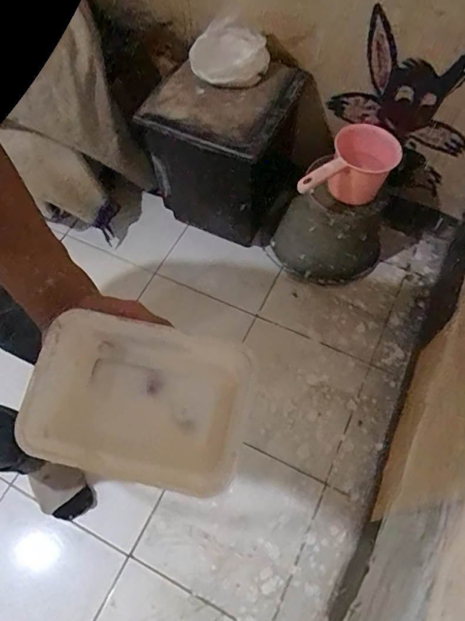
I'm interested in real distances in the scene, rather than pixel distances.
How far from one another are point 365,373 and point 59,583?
76.0cm

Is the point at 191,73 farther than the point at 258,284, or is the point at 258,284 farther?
the point at 258,284

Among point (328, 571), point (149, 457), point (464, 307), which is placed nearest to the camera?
point (149, 457)

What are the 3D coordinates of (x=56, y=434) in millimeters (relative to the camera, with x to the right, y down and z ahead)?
(-143, 101, 367)

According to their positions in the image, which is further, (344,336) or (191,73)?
(344,336)

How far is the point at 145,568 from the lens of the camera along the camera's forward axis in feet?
2.874

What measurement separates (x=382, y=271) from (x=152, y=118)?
0.659m

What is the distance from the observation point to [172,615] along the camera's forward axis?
842 mm

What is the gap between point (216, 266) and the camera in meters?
1.201

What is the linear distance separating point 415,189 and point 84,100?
81.9cm

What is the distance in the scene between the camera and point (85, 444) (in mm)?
365

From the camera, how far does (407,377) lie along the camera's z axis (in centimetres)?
101.9

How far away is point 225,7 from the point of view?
93.2 cm

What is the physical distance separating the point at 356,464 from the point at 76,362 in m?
0.743

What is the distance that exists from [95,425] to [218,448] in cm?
10.4

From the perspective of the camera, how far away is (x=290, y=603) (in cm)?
84.8

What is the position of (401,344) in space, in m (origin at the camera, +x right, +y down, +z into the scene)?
(0.397, 0.081, 1.061)

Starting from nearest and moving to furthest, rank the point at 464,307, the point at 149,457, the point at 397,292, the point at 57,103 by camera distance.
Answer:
the point at 149,457 < the point at 464,307 < the point at 57,103 < the point at 397,292

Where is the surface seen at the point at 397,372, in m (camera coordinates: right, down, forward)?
(0.373, 0.140, 1.027)

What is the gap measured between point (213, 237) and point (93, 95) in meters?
0.435

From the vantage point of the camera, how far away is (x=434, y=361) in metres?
0.809

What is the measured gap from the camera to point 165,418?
0.376 metres
